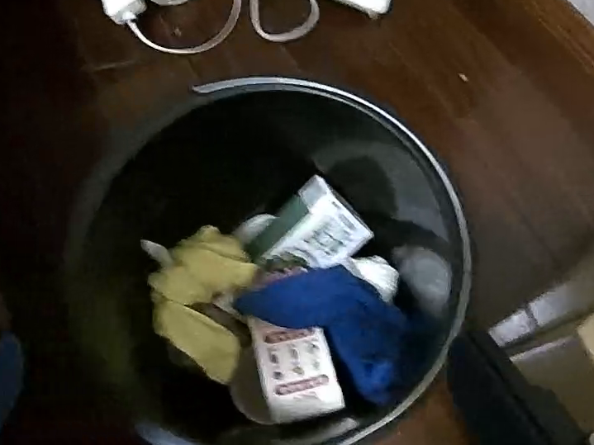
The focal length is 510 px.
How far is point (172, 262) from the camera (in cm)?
36.5
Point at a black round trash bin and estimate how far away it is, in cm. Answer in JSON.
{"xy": [455, 269], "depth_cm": 25.8}
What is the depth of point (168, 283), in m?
0.36
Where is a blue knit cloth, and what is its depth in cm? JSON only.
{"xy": [352, 319], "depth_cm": 35.2}
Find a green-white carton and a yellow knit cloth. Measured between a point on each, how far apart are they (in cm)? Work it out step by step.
Green-white carton: at (315, 232), depth ≈ 37.6 cm
Yellow knit cloth: at (199, 294), depth ≈ 36.3 cm
Gap across the image ≈ 9.7 cm
Depth gap = 37.6 − 36.3 = 1.3 cm
Distance = √(gap across the image² + depth gap²) = √(9.7² + 1.3²) = 9.8 cm
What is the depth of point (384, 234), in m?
0.40
